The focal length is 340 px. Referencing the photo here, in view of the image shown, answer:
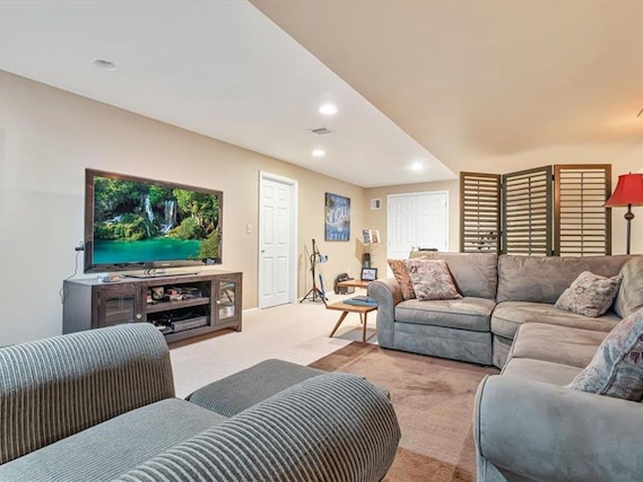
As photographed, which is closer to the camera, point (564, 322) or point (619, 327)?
point (619, 327)

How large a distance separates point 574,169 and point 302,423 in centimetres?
420

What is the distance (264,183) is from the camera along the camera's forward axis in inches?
197

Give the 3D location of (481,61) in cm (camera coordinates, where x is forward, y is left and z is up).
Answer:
(225, -107, 119)

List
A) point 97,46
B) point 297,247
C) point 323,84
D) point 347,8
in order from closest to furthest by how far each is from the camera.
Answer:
point 347,8
point 97,46
point 323,84
point 297,247

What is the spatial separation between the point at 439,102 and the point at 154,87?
2.37 meters

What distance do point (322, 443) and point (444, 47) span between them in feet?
7.47

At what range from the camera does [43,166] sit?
282 cm

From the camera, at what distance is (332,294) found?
6473mm

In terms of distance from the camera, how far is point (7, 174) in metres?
2.64

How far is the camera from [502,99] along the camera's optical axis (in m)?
2.85

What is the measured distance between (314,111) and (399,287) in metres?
1.86

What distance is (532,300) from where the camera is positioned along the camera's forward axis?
9.87 ft

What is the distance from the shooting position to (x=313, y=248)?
599cm

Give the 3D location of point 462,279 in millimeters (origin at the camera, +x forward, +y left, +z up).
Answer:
(3382, -1408, -383)

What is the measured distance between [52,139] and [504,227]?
461 centimetres

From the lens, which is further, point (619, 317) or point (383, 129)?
point (383, 129)

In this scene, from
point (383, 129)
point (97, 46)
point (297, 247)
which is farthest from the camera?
point (297, 247)

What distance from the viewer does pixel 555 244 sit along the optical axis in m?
3.63

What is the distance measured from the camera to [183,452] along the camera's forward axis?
0.56 metres

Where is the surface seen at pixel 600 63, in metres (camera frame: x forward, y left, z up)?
(2.22, -1.85, 1.17)

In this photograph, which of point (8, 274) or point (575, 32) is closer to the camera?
point (575, 32)

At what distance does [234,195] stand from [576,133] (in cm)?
399
